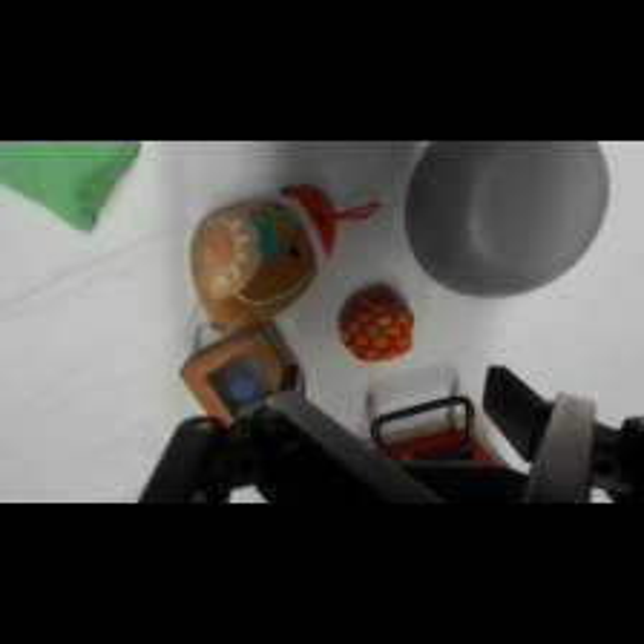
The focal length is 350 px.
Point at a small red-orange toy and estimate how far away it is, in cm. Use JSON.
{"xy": [378, 326], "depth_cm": 30.7}
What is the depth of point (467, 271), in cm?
30.1
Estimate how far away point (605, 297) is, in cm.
36.6
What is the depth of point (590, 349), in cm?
38.2
